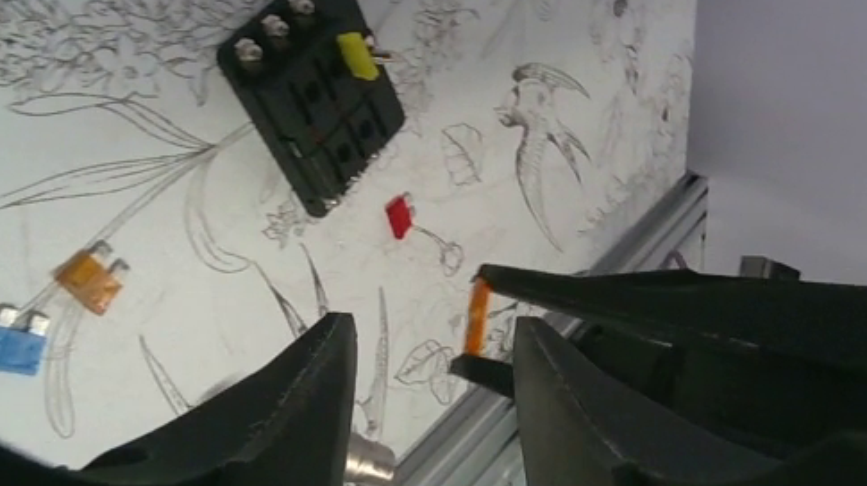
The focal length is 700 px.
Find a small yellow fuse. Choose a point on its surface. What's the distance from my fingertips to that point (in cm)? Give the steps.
Where the fingertips would meet: at (411, 328), depth ≈ 15.0 cm
Small yellow fuse: at (88, 277), depth ≈ 22.6 cm
Forward = object depth - fingertip depth = 22.6 - 15.0 = 7.6 cm
Right of the fingertips ≈ -10.8 cm
Down from the fingertips ≈ -0.7 cm
Total distance = √(forward² + right² + down²) = √(7.6² + (-10.8)² + (-0.7)²) = 13.2 cm
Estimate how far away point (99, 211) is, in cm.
22.7
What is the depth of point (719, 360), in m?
0.201
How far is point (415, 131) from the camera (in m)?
0.350
